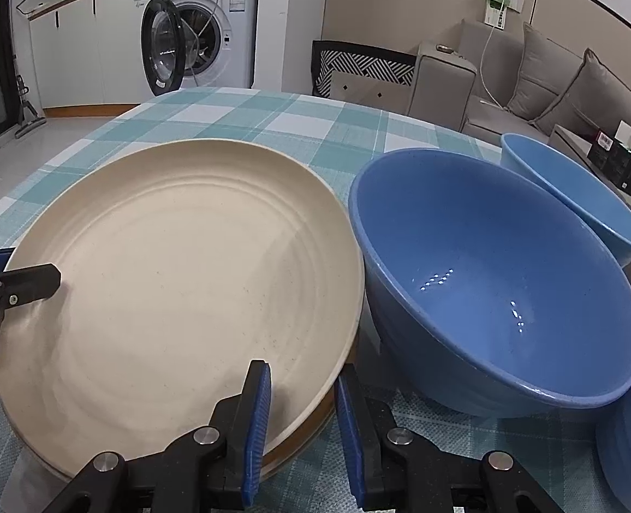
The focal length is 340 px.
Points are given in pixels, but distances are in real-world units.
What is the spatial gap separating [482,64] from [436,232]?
1563mm

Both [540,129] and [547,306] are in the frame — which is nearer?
[547,306]

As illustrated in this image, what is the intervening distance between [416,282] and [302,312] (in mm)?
85

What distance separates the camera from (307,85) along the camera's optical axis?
1603mm

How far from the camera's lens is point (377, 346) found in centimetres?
18.2

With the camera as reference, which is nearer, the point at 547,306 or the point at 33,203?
the point at 547,306

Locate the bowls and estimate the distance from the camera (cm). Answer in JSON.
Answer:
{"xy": [492, 290], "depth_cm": 19.9}

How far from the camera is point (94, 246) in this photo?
174mm

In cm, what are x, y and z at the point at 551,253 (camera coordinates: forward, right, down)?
(17.8, 15.3, -0.6)

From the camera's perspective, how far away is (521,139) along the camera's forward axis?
0.27 m

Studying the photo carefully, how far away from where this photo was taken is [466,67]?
0.83 meters

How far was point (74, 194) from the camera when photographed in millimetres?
172

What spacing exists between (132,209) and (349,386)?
0.17 m

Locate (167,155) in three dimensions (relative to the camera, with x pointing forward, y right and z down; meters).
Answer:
(0.197, -0.095, -0.068)

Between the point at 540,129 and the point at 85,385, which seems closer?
the point at 85,385

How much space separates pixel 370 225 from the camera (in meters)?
0.16

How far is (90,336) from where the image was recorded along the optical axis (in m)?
0.14

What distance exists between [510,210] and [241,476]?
8.44 inches
